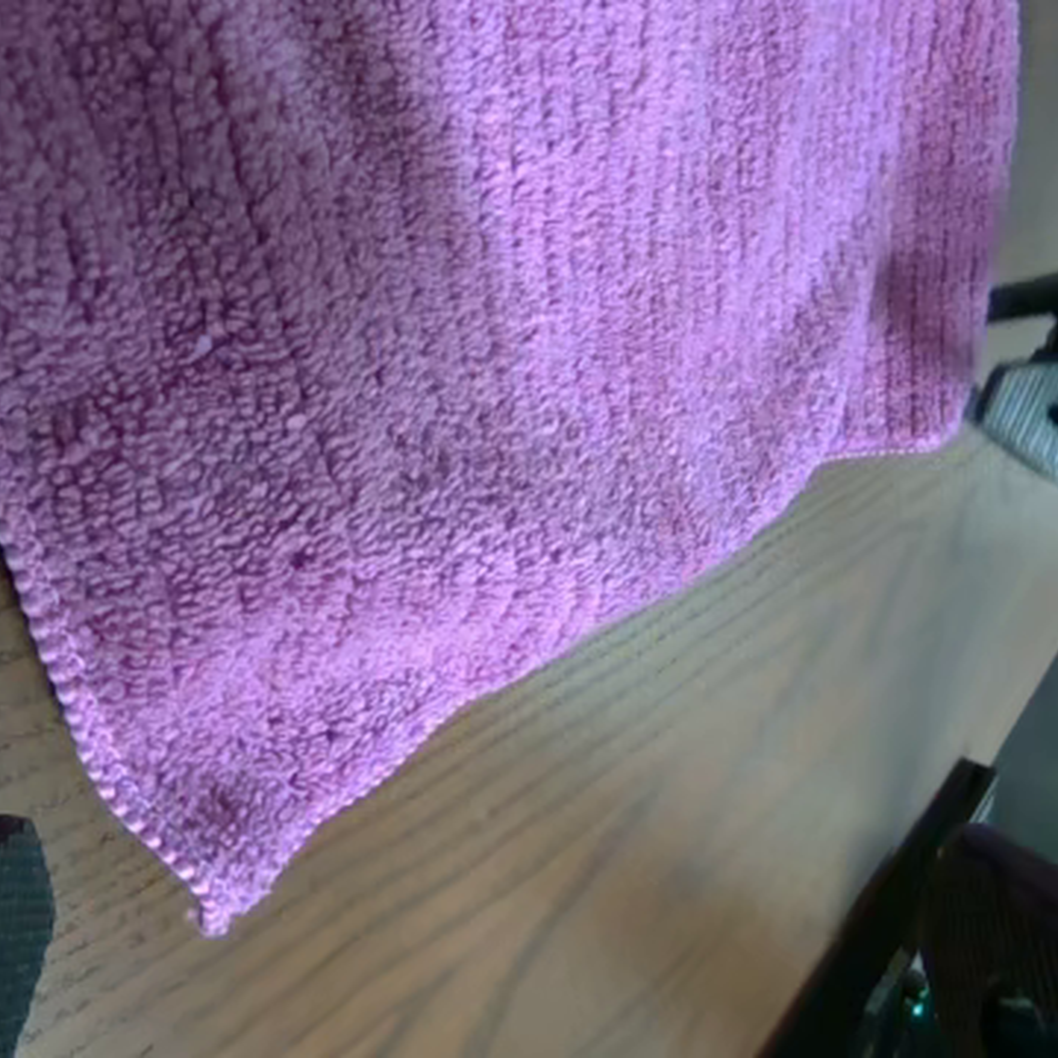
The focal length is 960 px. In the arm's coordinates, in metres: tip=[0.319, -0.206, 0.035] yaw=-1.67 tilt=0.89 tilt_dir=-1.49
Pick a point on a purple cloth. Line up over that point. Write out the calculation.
Purple cloth: at (433, 289)
Where the gripper would land: (217, 730)
Error right in the picture ≈ 0.042 m
Error up in the picture ≈ 0.052 m
Picture right, in the arm's axes = (cos(yaw), sin(yaw)) = (cos(-1.67), sin(-1.67)) = (-0.099, -0.995)
Picture up, in the arm's axes = (-sin(yaw), cos(yaw)) = (0.995, -0.099)
Move = error right · picture right + error up · picture up = 0.042 · (-0.099, -0.995) + 0.052 · (0.995, -0.099) = (0.048, -0.047) m
Goal = tip + move = (0.319, -0.206) + (0.048, -0.047) = (0.367, -0.253) m
Length of the move = √(0.048² + (-0.047)²) = 0.067 m
Lined up before moving (within 0.02 m)? 0.067 ≥ 0.02, so no
